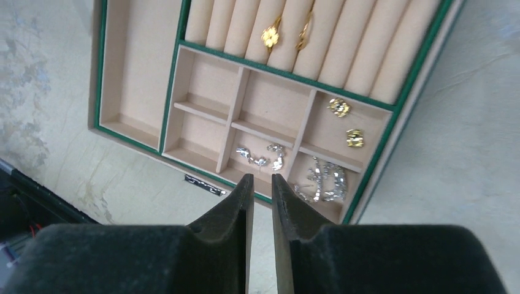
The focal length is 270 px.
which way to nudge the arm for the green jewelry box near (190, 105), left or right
In the photo, the green jewelry box is found to the left of the gripper.
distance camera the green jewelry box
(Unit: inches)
The estimated depth of the green jewelry box from the camera is 7.7 in.
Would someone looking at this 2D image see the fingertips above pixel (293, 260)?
Yes.
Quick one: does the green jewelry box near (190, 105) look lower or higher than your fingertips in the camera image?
In the camera image, the green jewelry box near (190, 105) appears higher than the fingertips.
